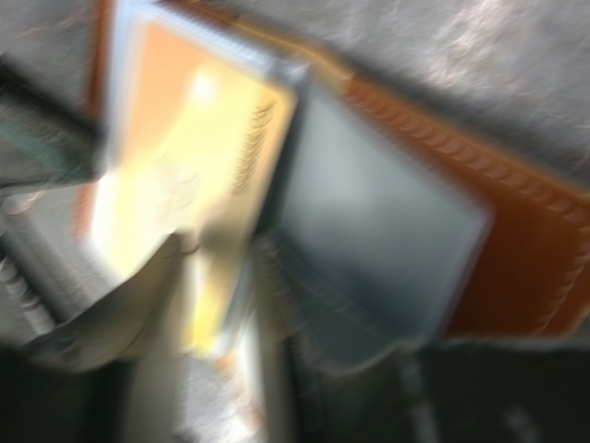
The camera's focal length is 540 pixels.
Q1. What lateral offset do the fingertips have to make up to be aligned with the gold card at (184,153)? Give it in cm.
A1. 1 centimetre left

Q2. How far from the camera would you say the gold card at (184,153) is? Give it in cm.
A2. 15 centimetres

